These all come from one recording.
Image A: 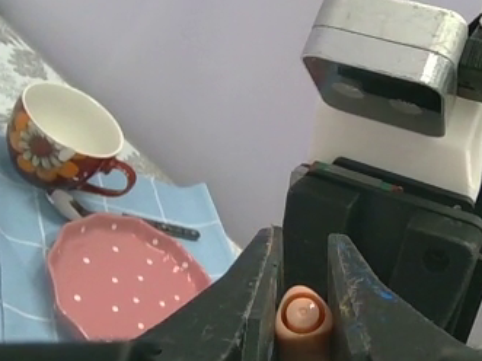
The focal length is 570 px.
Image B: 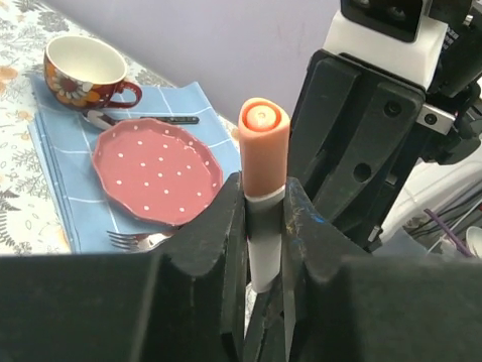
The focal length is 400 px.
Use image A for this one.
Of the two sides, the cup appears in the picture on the left.
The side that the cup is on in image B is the left.
